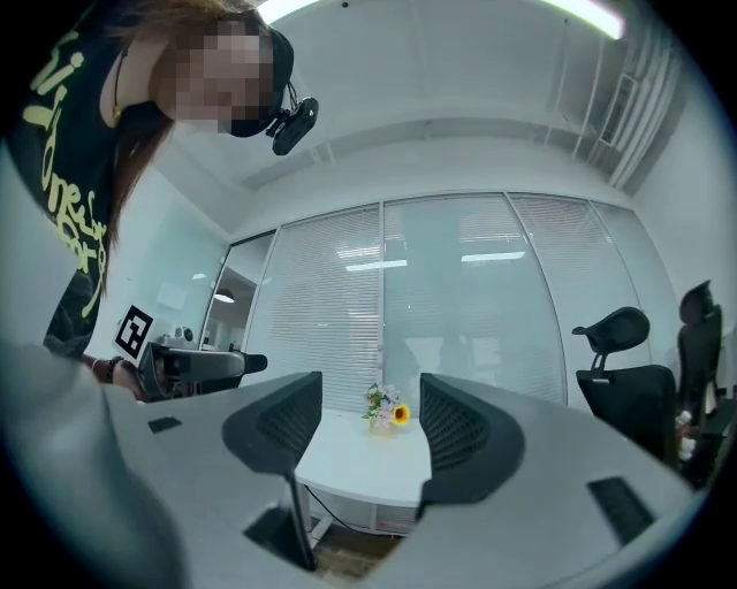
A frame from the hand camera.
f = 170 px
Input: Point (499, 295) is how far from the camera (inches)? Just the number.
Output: 35.6
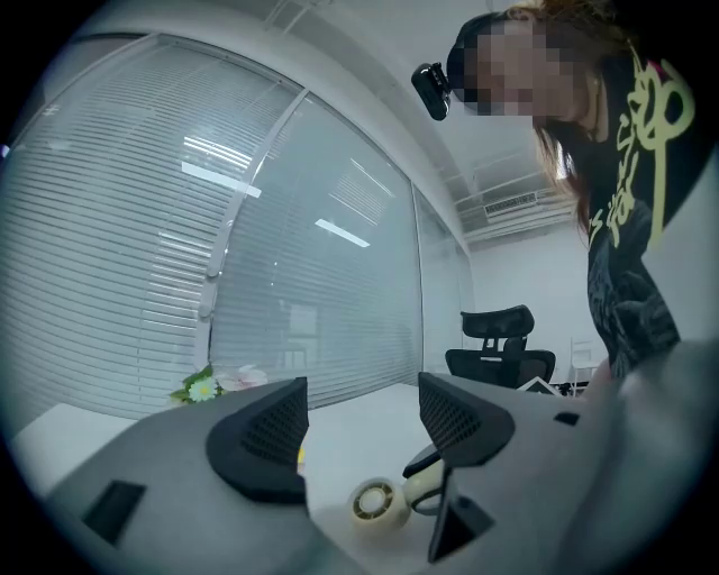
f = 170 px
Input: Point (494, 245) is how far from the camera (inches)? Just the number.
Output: 111.3
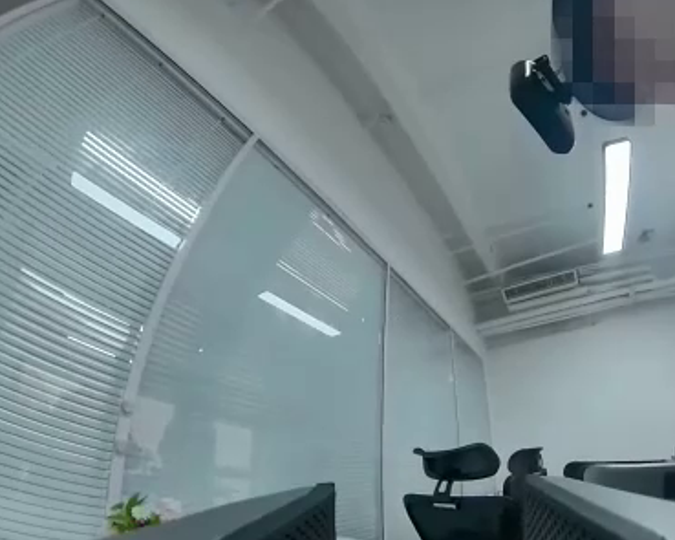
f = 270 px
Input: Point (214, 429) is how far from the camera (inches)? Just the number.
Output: 29.7
